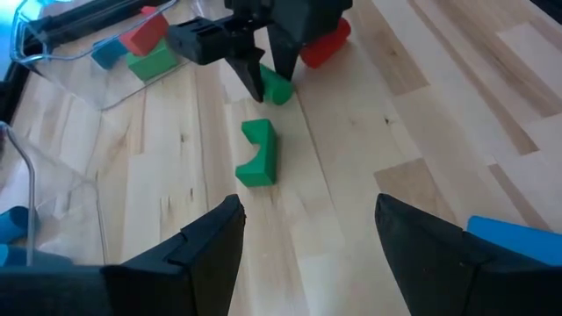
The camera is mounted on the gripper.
fingertips to the long green block at [256, 174] under 4 inches? Return a boolean. false
